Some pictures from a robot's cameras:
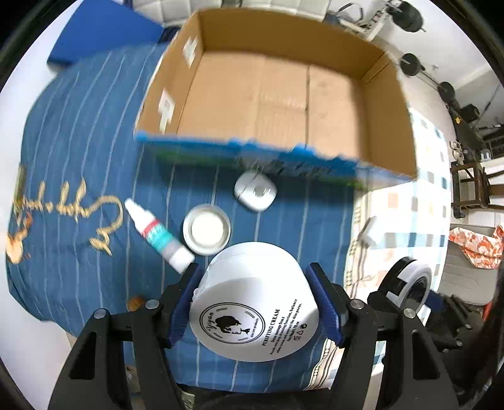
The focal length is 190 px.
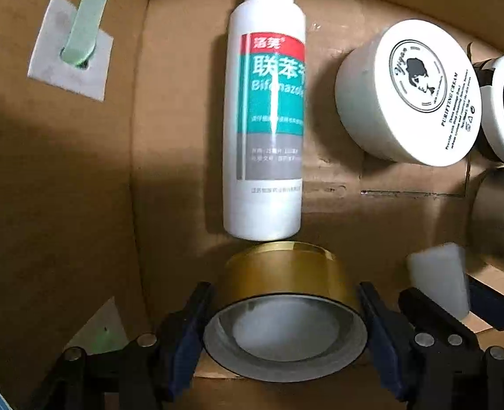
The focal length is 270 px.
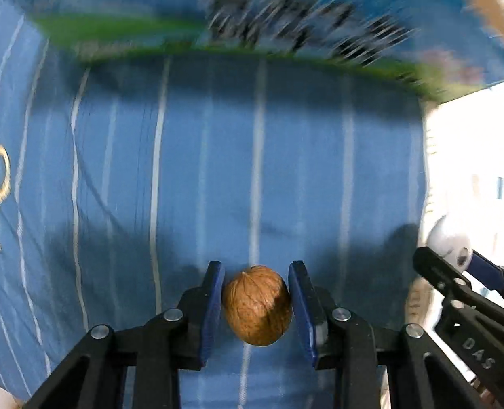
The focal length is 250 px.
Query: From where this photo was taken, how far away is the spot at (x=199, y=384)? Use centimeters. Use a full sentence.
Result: Seen from the camera, the spot at (x=199, y=384) lies at a depth of 15.7 centimetres.
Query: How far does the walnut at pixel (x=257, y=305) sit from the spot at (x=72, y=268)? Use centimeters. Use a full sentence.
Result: The distance separating the spot at (x=72, y=268) and the walnut at pixel (x=257, y=305) is roughly 13.7 centimetres.
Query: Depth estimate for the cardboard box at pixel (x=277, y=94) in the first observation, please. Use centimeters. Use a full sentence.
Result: The range from the camera to the cardboard box at pixel (x=277, y=94) in the first observation is 28.9 centimetres.
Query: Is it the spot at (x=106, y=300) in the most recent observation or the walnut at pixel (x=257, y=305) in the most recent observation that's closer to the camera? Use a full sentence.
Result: Of the spot at (x=106, y=300) in the most recent observation and the walnut at pixel (x=257, y=305) in the most recent observation, the one in front from the camera's view is the walnut at pixel (x=257, y=305) in the most recent observation.
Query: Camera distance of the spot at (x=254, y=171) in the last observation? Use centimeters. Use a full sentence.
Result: The distance between the lens and the spot at (x=254, y=171) in the last observation is 15.3 centimetres.
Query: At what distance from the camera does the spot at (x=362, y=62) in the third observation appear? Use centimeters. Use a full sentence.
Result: The depth of the spot at (x=362, y=62) in the third observation is 15.1 centimetres.
